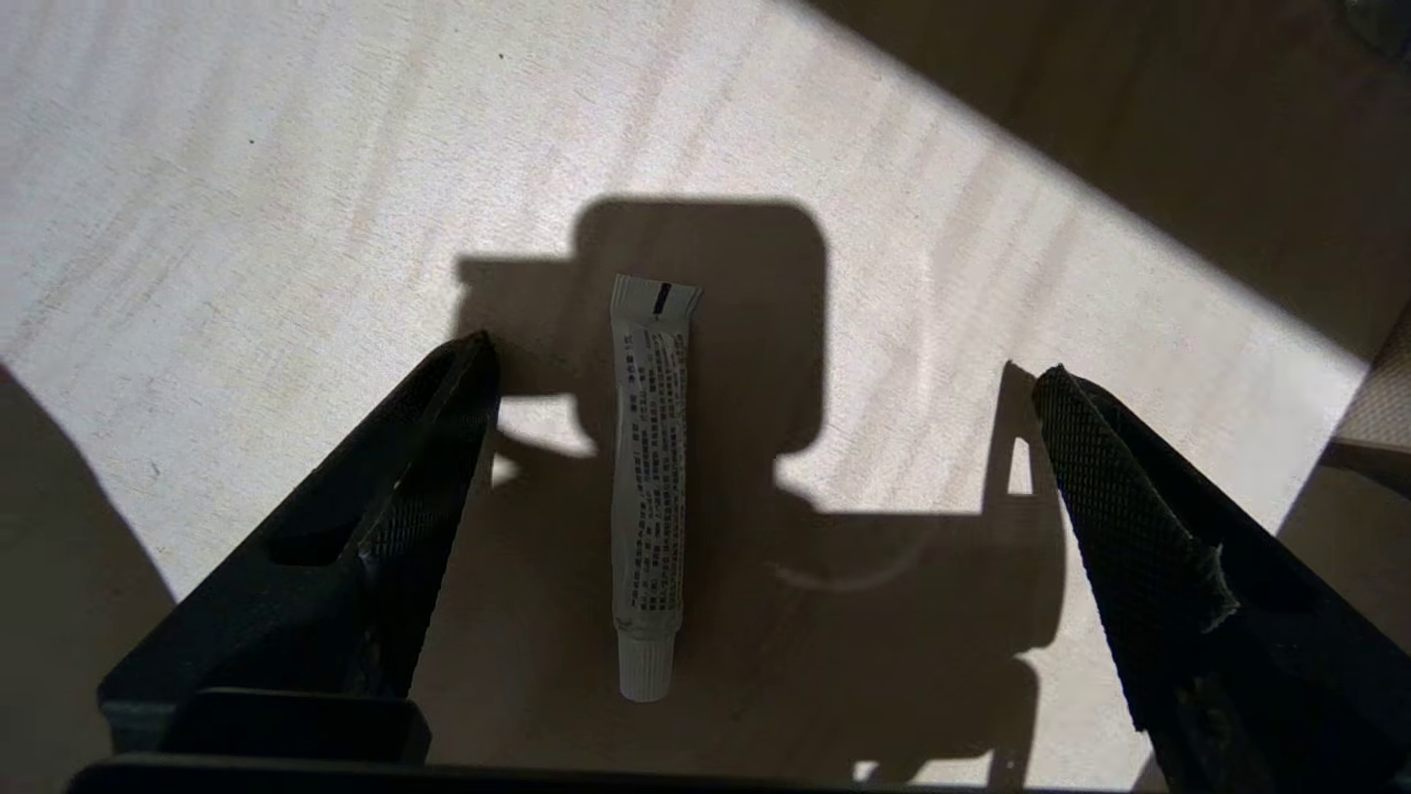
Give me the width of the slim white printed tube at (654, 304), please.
1.3 cm
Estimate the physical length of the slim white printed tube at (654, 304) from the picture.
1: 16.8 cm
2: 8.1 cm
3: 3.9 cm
2: 8.1 cm
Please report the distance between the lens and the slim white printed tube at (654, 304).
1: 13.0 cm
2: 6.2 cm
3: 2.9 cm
1: 13.0 cm
